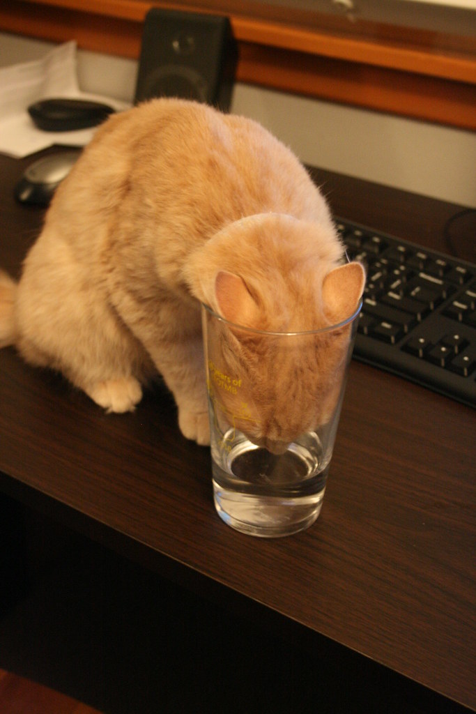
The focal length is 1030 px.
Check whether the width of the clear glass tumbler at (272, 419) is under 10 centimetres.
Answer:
yes
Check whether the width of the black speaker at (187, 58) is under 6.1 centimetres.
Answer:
no
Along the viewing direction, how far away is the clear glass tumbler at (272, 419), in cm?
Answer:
66.0 centimetres
